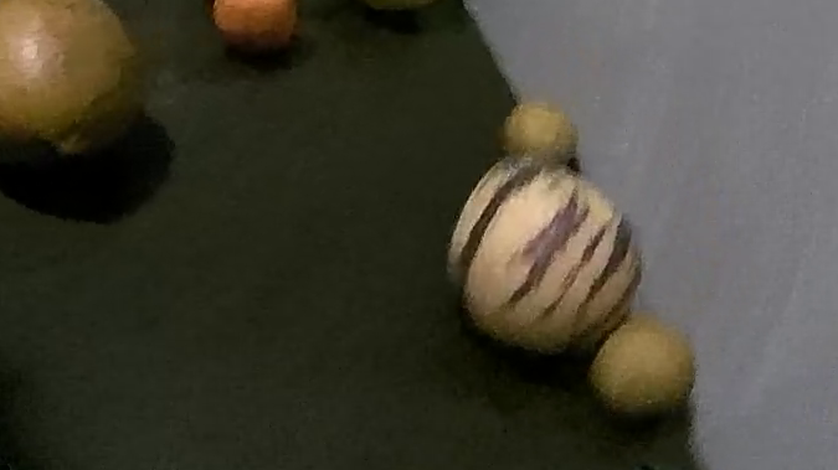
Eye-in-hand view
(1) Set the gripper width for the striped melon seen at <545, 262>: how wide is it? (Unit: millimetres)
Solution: 48mm
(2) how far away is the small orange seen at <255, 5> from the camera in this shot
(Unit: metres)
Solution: 0.321m
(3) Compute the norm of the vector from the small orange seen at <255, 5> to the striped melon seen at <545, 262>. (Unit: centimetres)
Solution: 15.5cm
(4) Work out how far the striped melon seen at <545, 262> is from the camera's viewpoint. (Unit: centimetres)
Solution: 22.1cm
